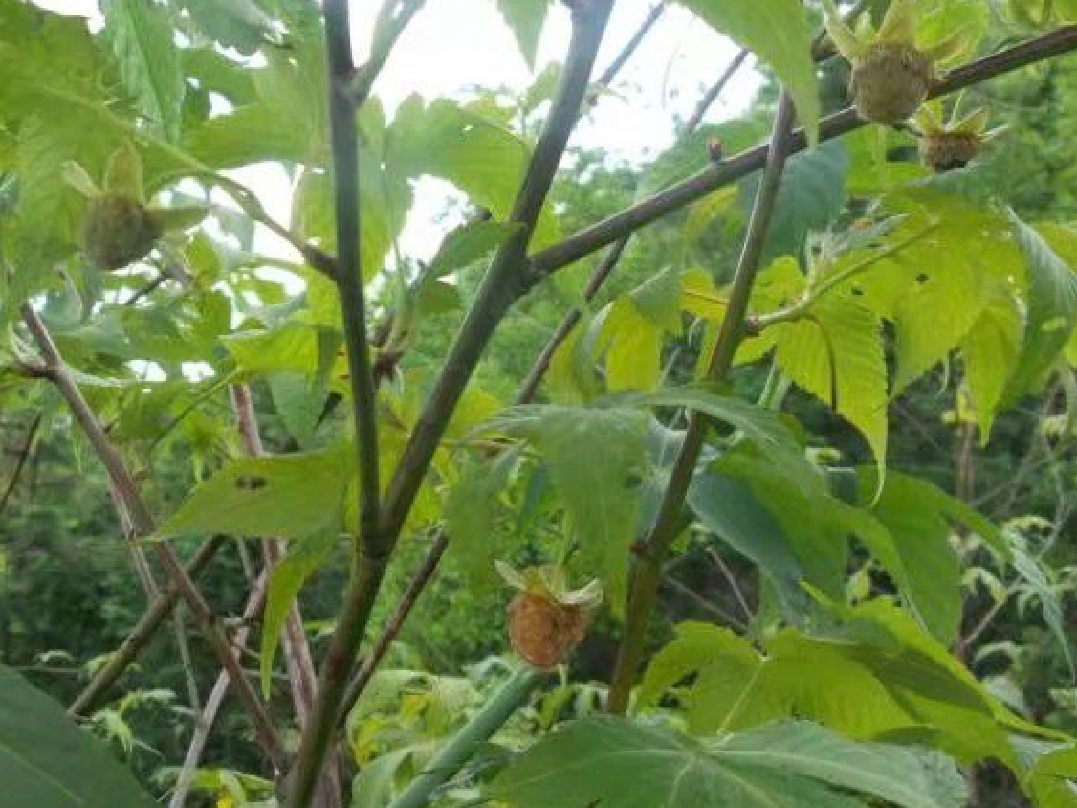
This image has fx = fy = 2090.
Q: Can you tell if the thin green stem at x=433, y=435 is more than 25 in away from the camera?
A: no
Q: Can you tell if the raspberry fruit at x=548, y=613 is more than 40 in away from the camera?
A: no
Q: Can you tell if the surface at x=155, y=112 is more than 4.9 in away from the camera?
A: yes
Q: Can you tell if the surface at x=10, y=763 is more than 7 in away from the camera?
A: yes
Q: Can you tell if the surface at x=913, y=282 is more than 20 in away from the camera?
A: no
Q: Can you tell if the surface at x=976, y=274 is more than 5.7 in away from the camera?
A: yes
